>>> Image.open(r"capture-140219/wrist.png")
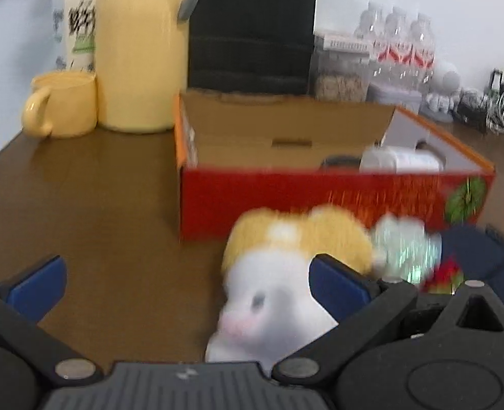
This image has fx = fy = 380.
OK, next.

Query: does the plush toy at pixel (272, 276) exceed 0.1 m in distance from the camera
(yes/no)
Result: Yes
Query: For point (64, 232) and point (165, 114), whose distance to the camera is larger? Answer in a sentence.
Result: Point (165, 114) is farther.
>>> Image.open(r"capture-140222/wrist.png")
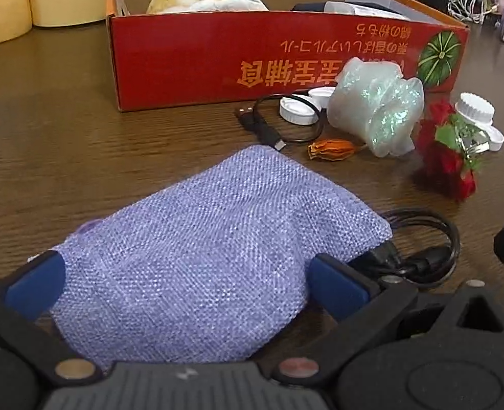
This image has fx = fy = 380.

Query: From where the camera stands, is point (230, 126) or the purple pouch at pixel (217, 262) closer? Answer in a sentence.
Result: The purple pouch at pixel (217, 262) is nearer.
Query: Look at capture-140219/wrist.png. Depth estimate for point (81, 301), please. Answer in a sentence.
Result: It's about 0.241 m away.
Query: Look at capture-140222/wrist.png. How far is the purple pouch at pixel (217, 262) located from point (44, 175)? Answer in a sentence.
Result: I get 0.129 m.
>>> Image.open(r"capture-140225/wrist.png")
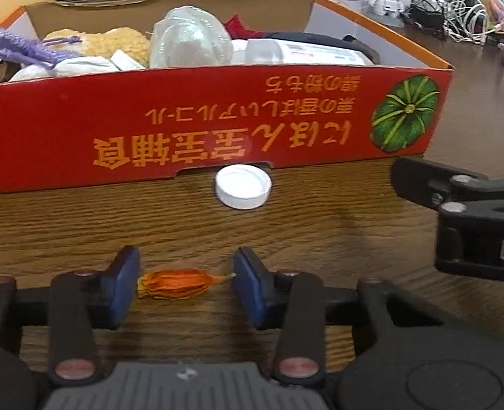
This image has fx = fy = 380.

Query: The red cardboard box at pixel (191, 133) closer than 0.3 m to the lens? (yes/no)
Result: Yes
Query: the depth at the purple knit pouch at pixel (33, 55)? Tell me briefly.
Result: 0.153 m or so.
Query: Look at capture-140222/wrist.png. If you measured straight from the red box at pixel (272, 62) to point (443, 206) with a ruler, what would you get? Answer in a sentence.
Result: That's roughly 0.153 m.
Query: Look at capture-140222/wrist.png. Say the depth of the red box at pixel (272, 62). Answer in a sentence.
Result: I'd estimate 0.261 m.
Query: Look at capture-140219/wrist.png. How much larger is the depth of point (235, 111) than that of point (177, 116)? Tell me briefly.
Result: About 0.118 m.
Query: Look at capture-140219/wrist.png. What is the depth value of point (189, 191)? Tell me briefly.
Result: Roughly 0.284 m.
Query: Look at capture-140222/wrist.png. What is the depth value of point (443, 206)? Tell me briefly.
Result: 0.210 m.
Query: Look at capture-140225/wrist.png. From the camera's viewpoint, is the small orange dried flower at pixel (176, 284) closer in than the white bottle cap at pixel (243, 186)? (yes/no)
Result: Yes
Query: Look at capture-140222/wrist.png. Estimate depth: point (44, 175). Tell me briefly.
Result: 0.198 m from the camera.
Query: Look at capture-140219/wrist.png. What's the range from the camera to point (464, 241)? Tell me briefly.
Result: Somewhere near 0.296 m.
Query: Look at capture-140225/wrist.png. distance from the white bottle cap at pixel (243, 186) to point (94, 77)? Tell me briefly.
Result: Roughly 0.097 m in a straight line.
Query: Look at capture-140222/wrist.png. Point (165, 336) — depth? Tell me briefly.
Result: Maybe 0.121 m.
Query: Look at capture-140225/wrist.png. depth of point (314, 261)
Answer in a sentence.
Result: The depth is 0.186 m.
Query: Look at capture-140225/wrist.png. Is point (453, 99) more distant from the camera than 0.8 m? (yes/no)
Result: No
